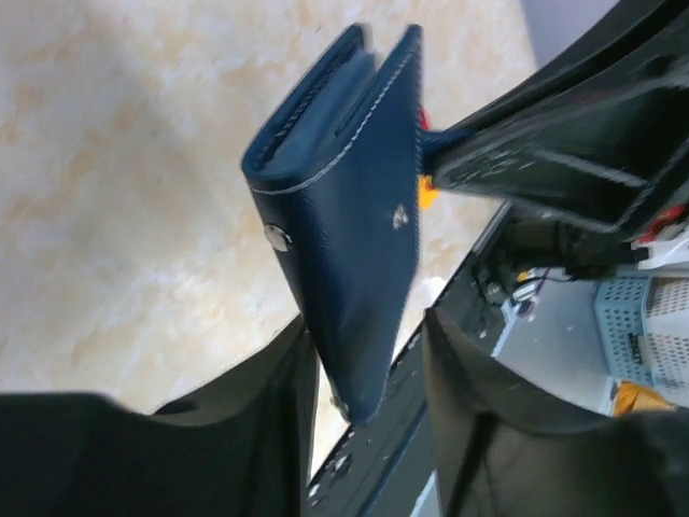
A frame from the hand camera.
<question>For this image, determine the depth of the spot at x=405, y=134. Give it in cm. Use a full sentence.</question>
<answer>The estimated depth of the spot at x=405, y=134 from the camera is 13.6 centimetres.</answer>
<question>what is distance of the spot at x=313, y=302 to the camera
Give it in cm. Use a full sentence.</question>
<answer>The spot at x=313, y=302 lies at roughly 10.9 centimetres from the camera.</answer>
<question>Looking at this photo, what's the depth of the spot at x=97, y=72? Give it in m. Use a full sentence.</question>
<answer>Along the camera's viewing axis, the spot at x=97, y=72 is 0.237 metres out.</answer>
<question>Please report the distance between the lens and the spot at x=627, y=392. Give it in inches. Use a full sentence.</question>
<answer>In camera coordinates, the spot at x=627, y=392 has a depth of 37.8 inches.</answer>
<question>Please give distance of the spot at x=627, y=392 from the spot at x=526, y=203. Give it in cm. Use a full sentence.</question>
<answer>The vector from the spot at x=627, y=392 to the spot at x=526, y=203 has a length of 99.5 centimetres.</answer>
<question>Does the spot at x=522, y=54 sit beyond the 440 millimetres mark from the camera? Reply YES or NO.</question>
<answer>YES</answer>
